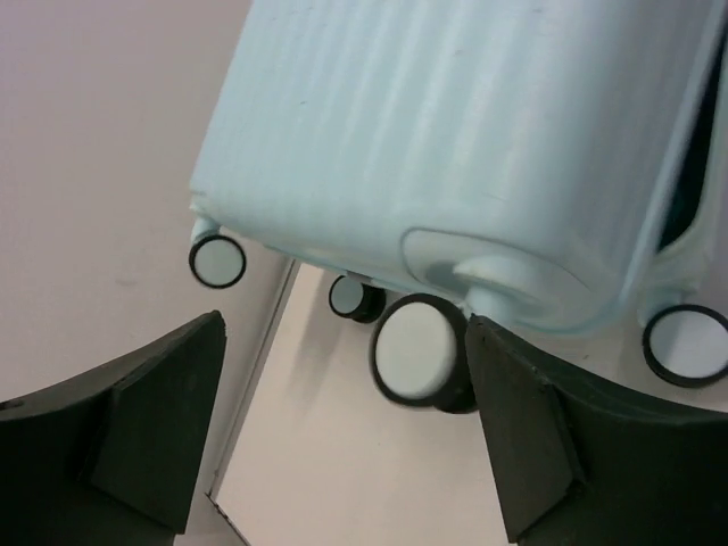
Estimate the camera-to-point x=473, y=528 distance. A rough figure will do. The z-distance from the camera to point x=473, y=528 is 16 inches.
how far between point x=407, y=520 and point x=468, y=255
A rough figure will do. In the real scene, point x=407, y=520 and point x=468, y=255 are separated by 14 inches, point to point.
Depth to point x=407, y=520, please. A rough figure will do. From the lens, point x=407, y=520 is about 18 inches away.
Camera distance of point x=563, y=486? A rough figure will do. The camera sees point x=563, y=486 at a depth of 3 inches.
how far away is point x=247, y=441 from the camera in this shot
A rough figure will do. The range from the camera to point x=247, y=441 is 26 inches.
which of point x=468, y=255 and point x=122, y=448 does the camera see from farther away Measured from the camera, the farther of point x=468, y=255 and point x=122, y=448 is point x=468, y=255.
